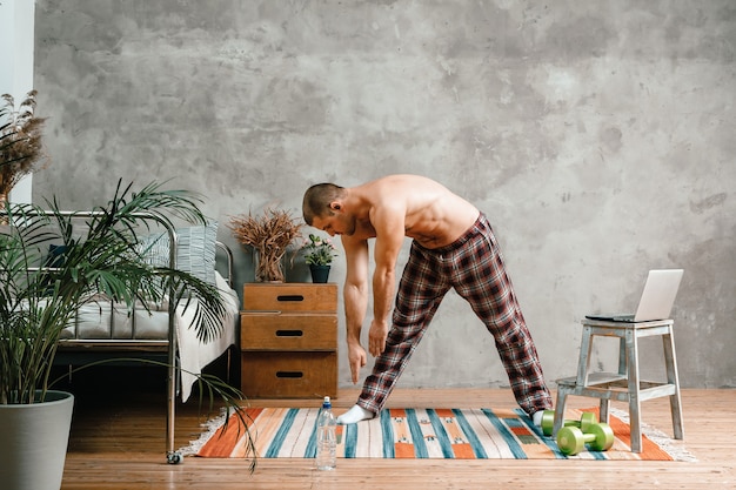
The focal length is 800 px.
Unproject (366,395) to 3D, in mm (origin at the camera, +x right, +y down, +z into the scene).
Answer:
(-8, 717, 3791)

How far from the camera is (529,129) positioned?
16.4ft

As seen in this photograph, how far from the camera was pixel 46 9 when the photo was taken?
495 cm

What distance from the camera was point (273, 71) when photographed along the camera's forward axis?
4984 mm

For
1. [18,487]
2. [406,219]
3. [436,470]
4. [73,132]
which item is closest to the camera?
[18,487]

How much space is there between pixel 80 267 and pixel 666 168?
3.81 m

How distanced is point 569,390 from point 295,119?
99.2 inches

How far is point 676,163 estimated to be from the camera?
501 cm

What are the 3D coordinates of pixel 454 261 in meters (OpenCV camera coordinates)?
(0.40, 0.08, 3.64)

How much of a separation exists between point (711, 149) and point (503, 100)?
1352mm

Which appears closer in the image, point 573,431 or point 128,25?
point 573,431

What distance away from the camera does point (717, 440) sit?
351cm

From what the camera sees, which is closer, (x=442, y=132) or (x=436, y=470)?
(x=436, y=470)

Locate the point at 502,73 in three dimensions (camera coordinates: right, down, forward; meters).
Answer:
(0.84, -1.08, 5.00)

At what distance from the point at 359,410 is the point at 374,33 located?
8.02ft

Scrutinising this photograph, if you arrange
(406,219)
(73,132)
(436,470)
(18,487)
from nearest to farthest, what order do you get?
(18,487), (436,470), (406,219), (73,132)

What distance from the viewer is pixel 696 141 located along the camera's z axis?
16.5 ft

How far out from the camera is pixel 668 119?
5016mm

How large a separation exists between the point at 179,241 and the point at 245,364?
787 millimetres

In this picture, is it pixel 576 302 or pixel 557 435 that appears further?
pixel 576 302

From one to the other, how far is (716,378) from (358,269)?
9.19 feet

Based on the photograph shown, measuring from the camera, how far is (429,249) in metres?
3.71

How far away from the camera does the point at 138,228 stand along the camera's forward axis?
4.96 m
